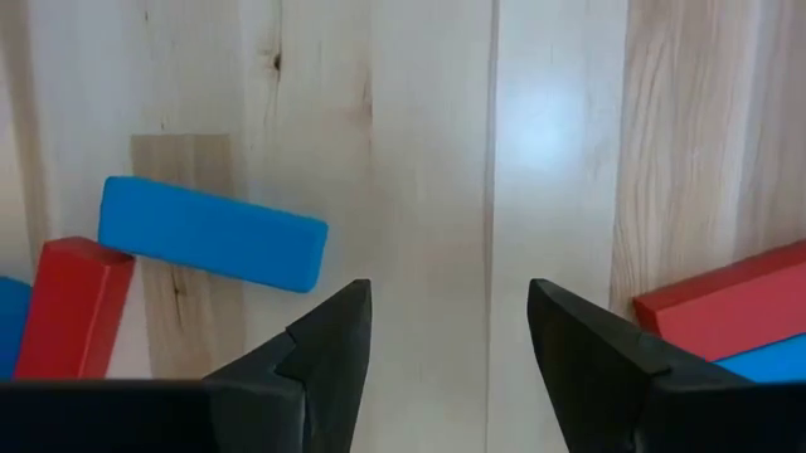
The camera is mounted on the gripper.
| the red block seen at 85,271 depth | 14 centimetres |
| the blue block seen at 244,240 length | 8 centimetres |
